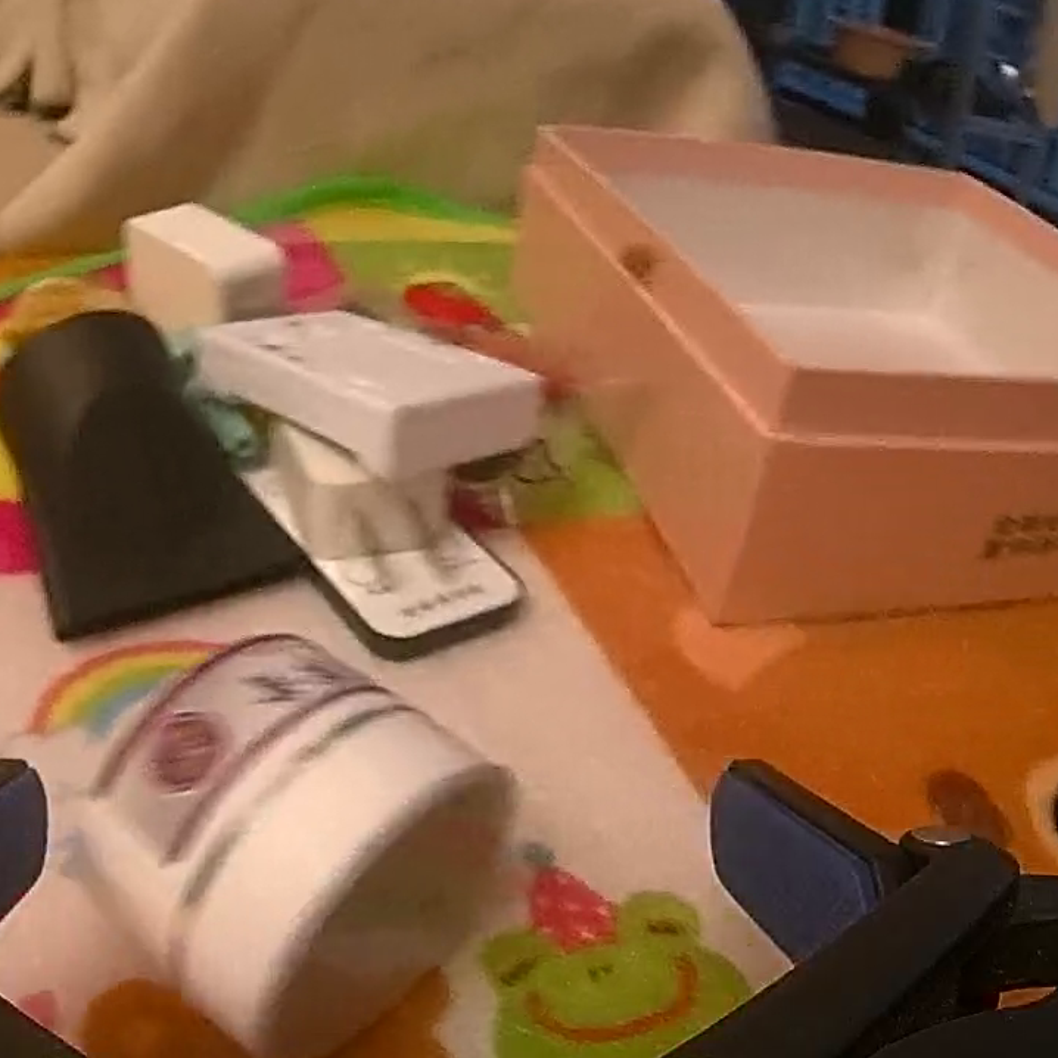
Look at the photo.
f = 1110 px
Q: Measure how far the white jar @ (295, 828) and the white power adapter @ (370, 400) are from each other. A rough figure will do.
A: around 12 cm
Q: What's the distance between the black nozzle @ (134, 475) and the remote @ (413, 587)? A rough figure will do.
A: around 7 cm
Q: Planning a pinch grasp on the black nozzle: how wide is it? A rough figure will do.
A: around 5 cm
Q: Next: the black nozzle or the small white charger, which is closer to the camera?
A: the black nozzle
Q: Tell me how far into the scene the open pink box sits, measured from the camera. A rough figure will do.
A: around 23 cm
